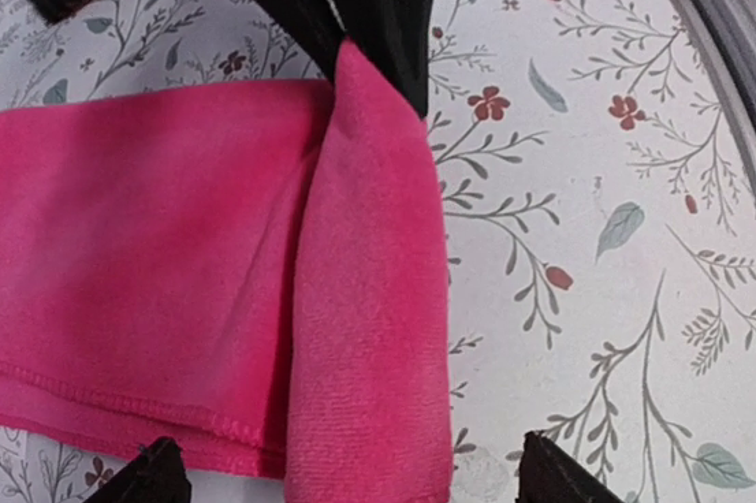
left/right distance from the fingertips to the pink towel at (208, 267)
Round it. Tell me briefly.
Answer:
Maybe 5 cm left.
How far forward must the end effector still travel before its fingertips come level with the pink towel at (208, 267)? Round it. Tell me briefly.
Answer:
I'd say 7 cm.
